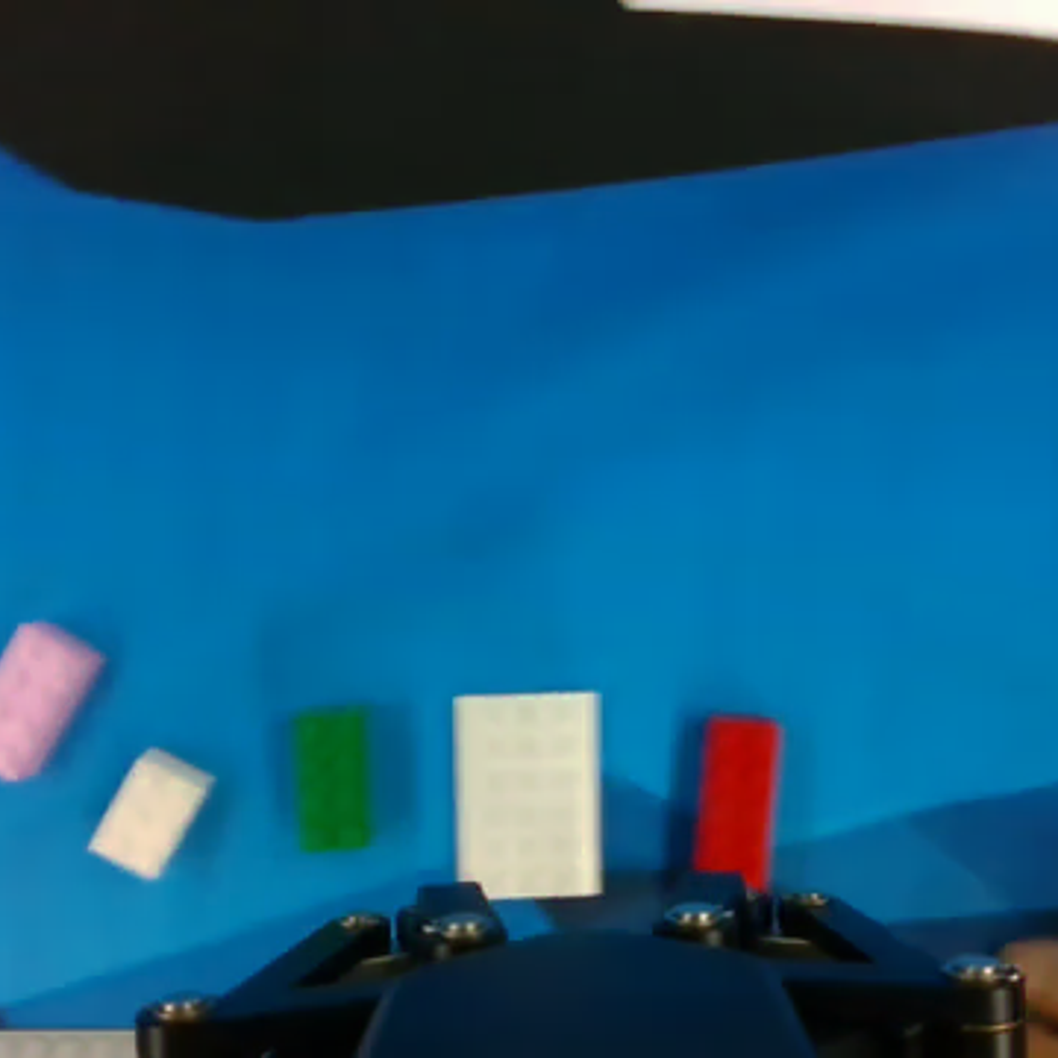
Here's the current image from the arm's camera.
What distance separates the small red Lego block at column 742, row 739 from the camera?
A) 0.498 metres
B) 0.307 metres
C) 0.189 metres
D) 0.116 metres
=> B
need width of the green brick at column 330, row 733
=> 0.016 metres
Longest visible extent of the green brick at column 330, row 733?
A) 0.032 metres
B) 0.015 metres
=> A
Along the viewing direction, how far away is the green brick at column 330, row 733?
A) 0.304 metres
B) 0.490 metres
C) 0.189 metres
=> A
